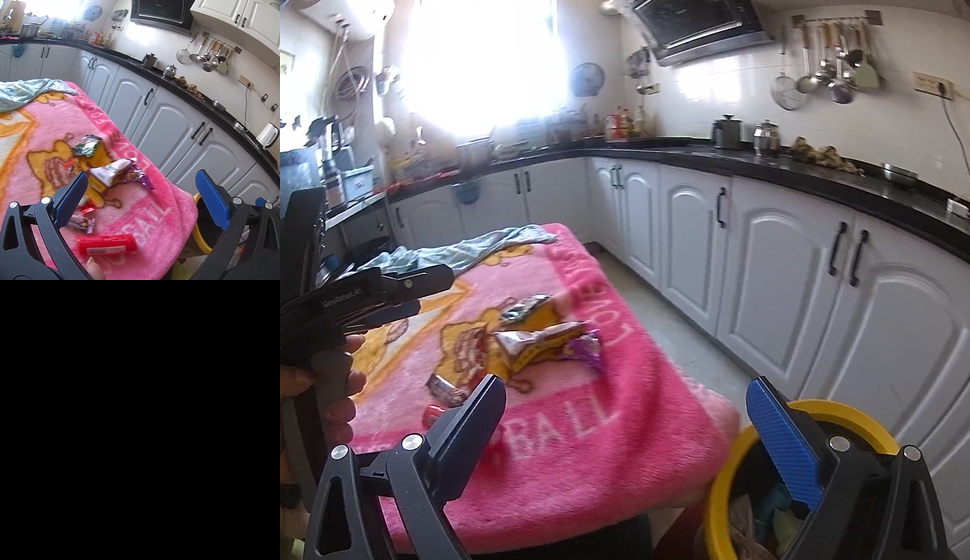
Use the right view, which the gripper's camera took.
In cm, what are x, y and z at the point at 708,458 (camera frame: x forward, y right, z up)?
(22.9, 7.5, -16.0)

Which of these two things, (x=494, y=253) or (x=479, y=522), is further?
(x=494, y=253)

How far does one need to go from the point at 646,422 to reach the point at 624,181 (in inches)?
52.10

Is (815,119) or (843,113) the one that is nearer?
(843,113)

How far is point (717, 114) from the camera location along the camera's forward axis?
4.651 feet

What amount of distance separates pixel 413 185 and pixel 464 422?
1.84 metres

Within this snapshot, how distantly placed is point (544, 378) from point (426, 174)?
6.712ft

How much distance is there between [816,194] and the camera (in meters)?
0.55

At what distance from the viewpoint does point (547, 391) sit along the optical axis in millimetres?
313

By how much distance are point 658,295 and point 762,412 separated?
4.744 feet

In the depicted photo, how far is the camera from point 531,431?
262mm

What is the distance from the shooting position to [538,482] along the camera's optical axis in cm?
21.0

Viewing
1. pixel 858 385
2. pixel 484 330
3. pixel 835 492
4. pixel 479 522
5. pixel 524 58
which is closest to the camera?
pixel 835 492

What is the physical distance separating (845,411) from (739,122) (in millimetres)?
1364

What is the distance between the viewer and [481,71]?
5.315ft

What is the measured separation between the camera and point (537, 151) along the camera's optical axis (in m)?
1.88

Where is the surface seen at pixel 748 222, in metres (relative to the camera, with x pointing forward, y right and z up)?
(0.786, 0.344, 0.165)

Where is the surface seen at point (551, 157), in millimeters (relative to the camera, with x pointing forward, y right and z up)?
(1696, -449, 762)

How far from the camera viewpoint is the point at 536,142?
2.05 meters

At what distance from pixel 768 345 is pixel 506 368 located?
0.76 metres

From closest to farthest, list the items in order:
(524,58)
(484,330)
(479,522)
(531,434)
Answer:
1. (479,522)
2. (531,434)
3. (484,330)
4. (524,58)

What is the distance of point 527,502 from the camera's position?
0.19 metres

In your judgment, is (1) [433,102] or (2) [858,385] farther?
(1) [433,102]
